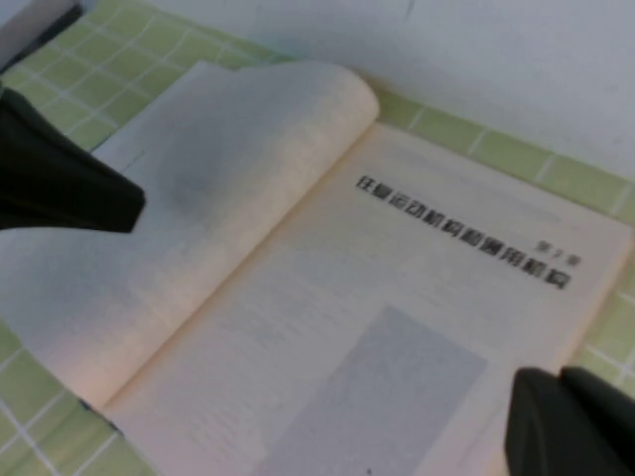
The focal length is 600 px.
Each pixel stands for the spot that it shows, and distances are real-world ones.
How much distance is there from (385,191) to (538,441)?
31.7 centimetres

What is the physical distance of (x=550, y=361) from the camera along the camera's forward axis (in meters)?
0.324

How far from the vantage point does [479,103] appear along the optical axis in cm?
42.5

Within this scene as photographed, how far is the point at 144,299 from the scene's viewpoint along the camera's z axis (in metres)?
0.351

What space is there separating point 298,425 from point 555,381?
0.740 ft

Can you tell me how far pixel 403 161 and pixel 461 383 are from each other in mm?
166

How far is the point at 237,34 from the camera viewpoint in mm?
539

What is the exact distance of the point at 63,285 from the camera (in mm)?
390

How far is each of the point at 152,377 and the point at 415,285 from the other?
0.161m

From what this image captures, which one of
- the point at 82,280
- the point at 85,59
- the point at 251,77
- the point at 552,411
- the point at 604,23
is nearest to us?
the point at 552,411

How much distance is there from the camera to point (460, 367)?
0.326m

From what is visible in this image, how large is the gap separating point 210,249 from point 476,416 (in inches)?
6.97

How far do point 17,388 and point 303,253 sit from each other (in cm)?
19.4

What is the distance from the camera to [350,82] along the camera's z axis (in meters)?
0.428

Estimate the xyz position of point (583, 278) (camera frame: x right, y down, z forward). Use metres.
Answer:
(0.154, 0.016, 0.348)

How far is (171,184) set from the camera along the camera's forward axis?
16.41 inches

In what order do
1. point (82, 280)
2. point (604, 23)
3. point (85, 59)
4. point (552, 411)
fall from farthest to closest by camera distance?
point (85, 59), point (82, 280), point (604, 23), point (552, 411)

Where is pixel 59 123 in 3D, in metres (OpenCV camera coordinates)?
(-0.222, -0.111, 0.525)

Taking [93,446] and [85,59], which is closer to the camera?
[93,446]

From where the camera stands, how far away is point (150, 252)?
1.227 ft

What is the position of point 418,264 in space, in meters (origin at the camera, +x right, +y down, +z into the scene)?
(0.063, 0.008, 0.366)

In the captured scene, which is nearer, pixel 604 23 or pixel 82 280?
pixel 604 23

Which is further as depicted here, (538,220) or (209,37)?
(209,37)
